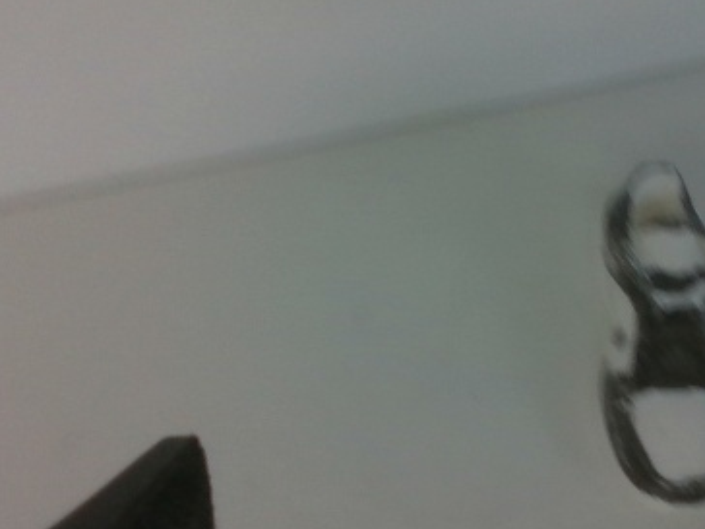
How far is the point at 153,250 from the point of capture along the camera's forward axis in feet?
1.665

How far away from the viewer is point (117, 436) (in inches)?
17.51

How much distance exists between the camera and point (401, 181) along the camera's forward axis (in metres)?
0.522

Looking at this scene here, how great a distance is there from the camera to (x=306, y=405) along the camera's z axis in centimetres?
44.1

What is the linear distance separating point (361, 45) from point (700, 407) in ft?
0.868

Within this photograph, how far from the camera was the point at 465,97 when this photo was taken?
0.534m

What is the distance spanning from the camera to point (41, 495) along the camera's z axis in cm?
43.3

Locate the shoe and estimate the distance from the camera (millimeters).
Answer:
[663,330], 363 millimeters

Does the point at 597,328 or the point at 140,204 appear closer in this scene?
the point at 597,328

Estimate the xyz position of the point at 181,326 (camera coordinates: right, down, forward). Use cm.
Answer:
(-9.0, 3.3, 47.6)

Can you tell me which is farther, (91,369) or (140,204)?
(140,204)

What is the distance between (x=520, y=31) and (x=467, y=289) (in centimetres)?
15.4

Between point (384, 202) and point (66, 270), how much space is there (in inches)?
7.07

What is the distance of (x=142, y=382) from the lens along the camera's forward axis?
460 millimetres

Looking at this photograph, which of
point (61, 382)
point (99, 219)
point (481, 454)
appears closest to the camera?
point (481, 454)

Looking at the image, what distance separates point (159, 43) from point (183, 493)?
387 millimetres

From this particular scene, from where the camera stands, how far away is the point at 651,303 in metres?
0.365

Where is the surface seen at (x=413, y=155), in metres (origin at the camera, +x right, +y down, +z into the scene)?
(0.037, -0.066, 0.535)
